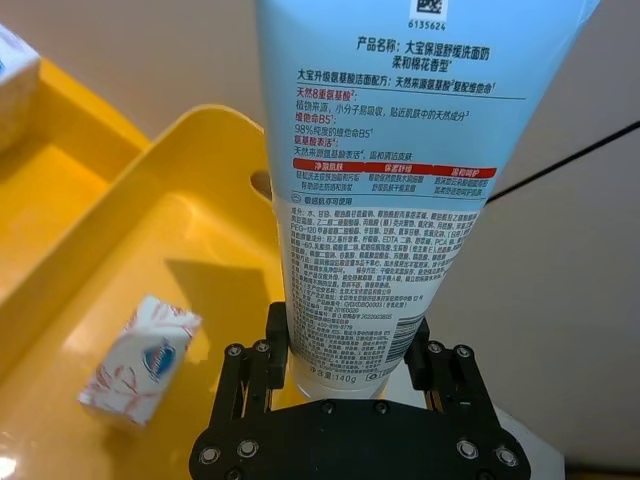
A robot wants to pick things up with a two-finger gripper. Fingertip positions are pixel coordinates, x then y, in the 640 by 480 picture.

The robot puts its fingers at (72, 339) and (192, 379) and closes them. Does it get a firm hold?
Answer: Yes

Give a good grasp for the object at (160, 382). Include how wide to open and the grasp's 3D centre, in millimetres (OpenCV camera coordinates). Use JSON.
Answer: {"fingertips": [[88, 337], [179, 384]], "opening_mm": 57, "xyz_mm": [-106, 69, 222]}

